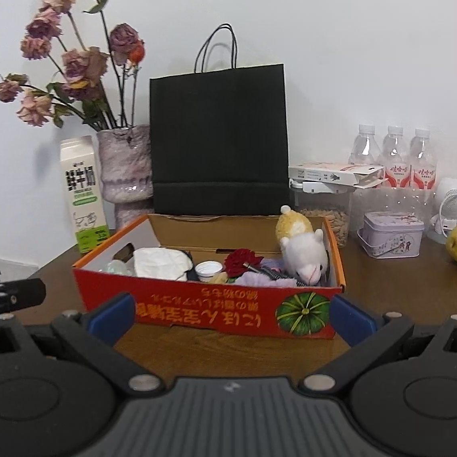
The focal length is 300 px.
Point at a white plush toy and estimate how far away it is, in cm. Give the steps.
Location: (304, 257)
Edge pixels: (284, 263), (326, 255)
Size in pixels = √((326 - 284)² + (263 - 255)²) = 43 px
True size ≈ 5.0 cm
Distance = focal length · true size / size in pixels = 300 · 5.0 / 43 = 34.9 cm
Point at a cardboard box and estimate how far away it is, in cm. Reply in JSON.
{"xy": [235, 309], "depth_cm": 30.7}
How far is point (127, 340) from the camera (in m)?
0.32
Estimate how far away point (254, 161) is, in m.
0.49
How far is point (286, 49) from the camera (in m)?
0.51
